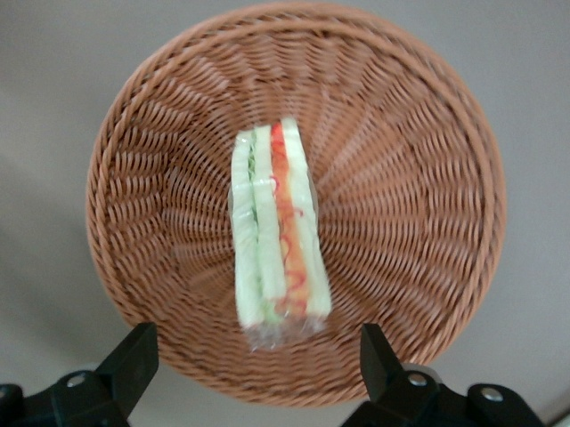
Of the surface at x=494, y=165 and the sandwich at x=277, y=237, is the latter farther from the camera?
Nope.
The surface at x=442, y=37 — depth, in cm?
It's about 25.5 cm away.
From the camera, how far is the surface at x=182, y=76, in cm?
23.2 cm, roughly.
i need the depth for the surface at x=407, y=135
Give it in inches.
Depth: 10.3 in.
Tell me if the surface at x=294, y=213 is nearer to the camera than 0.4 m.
Yep.
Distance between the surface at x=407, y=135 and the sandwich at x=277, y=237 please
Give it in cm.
~13.9 cm
